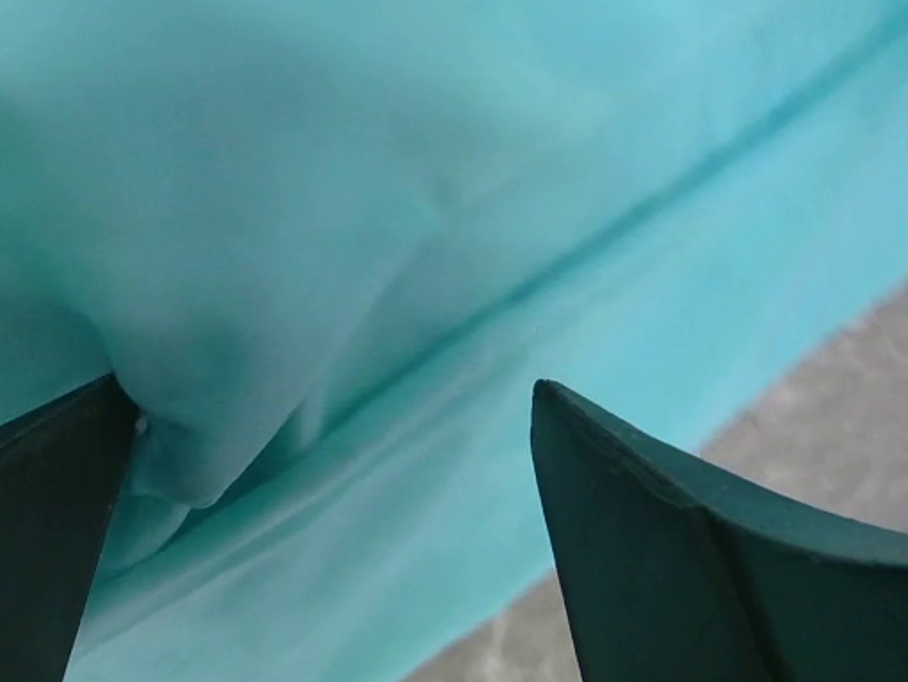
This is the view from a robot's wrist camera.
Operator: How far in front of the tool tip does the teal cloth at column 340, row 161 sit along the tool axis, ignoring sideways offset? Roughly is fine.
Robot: 4 cm.
